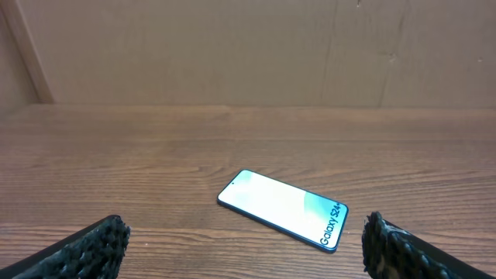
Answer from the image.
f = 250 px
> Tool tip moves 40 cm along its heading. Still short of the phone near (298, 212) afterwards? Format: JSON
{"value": false}
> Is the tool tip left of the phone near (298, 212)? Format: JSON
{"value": true}
